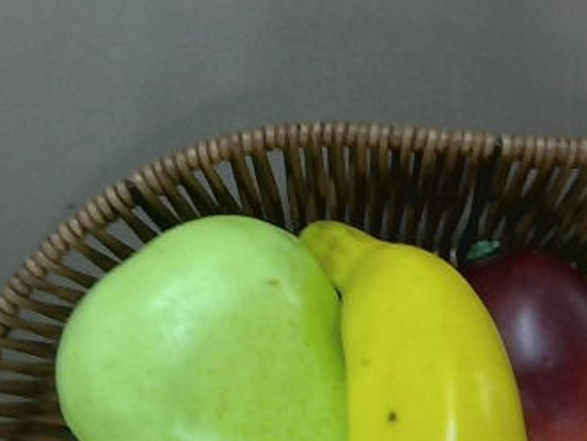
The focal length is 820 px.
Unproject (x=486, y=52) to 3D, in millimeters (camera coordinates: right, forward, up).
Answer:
(64, 269, 56)

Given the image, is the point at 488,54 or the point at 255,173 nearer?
the point at 255,173

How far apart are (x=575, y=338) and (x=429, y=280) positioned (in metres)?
0.042

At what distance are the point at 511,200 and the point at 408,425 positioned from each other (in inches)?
3.62

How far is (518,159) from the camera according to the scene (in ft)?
0.761

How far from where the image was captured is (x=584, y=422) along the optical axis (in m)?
0.200

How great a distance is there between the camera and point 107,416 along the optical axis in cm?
20.0

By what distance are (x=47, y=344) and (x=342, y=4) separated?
14.1 centimetres

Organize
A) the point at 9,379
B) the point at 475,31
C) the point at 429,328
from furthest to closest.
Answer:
the point at 475,31 > the point at 9,379 > the point at 429,328

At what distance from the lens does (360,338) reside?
0.663 feet

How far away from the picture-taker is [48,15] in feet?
0.884

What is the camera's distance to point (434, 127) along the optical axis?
27.0 centimetres

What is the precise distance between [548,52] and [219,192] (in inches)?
4.74

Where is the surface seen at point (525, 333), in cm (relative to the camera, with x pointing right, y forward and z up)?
(6.0, 21.0, -2.9)

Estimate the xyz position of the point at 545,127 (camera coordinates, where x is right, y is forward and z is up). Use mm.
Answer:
(84, 270, 31)

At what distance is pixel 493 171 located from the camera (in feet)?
0.776

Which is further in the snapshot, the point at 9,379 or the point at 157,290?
the point at 9,379

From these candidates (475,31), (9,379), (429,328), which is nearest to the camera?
(429,328)

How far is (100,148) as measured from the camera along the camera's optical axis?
27.1 centimetres

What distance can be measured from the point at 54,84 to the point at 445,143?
0.427ft

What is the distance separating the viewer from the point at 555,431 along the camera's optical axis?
0.200 metres

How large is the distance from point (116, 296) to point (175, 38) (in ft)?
0.338

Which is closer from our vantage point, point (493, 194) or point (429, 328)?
point (429, 328)
